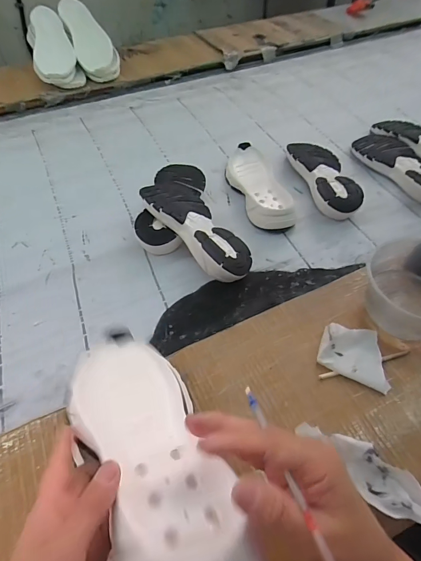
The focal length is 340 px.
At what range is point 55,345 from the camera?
0.497 meters

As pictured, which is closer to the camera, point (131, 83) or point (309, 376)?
point (309, 376)

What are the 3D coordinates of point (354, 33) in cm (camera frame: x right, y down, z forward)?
(48.2, -82.8, 114.6)

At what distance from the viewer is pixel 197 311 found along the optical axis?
52.5cm

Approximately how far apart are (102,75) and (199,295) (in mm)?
767

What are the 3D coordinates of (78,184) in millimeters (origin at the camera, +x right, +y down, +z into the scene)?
(-279, -203, 722)

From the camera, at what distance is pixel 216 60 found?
1025 mm

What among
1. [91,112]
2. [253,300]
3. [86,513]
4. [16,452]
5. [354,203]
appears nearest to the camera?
[86,513]

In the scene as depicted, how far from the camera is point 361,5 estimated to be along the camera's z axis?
1.222 meters

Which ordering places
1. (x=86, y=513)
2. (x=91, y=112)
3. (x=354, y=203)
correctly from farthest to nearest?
(x=91, y=112) > (x=354, y=203) > (x=86, y=513)

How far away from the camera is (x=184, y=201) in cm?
60.6

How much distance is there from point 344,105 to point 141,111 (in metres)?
0.534

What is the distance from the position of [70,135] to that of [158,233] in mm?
457

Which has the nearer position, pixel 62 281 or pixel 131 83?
pixel 62 281

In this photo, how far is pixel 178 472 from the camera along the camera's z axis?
0.242 metres

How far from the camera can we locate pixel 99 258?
59.8 centimetres

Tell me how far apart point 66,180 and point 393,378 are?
0.702 metres

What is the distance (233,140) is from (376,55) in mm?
688

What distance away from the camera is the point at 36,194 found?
2.309 ft

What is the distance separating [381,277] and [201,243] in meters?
0.268

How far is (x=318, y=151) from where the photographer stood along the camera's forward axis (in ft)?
2.448

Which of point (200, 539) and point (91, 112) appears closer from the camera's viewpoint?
point (200, 539)

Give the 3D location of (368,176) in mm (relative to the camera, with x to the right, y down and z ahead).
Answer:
(332, -219, 719)
